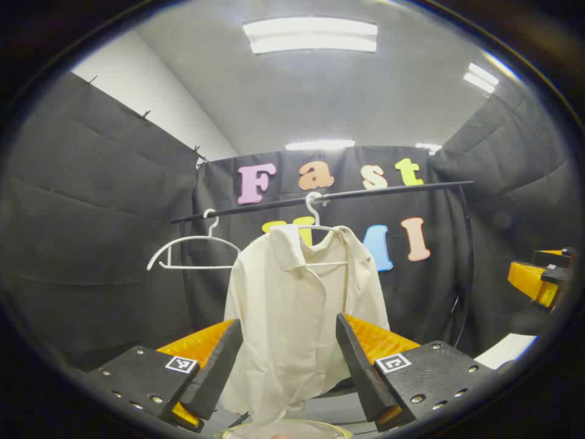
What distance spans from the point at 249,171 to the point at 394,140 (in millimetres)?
2567

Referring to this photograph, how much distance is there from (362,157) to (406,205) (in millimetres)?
507

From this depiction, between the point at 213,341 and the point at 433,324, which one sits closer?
the point at 213,341

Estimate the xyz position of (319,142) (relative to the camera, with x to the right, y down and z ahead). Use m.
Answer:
(0.449, -1.453, 3.016)

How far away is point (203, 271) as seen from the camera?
3.289 ft

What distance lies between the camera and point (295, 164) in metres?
1.360

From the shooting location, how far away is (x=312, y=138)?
292.3 centimetres

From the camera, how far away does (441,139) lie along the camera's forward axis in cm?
215.9

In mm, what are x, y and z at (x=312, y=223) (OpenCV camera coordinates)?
(112, 25, 1092)

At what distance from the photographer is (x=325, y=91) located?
1.967 meters

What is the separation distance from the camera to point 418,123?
6.750 feet

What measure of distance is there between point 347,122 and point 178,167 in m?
2.415

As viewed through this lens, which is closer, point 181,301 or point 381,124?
point 181,301

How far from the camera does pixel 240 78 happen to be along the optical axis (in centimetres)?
173.3

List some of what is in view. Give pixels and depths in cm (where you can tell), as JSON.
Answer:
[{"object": "empty hanger", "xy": [191, 250]}, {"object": "dark rail", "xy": [385, 191], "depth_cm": 46.3}, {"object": "cream shirt", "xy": [300, 305]}, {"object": "white hanger", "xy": [317, 228]}]

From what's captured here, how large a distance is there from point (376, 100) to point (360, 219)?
207.1 centimetres

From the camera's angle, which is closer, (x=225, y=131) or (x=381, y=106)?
(x=381, y=106)

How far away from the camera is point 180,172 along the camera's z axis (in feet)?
3.905
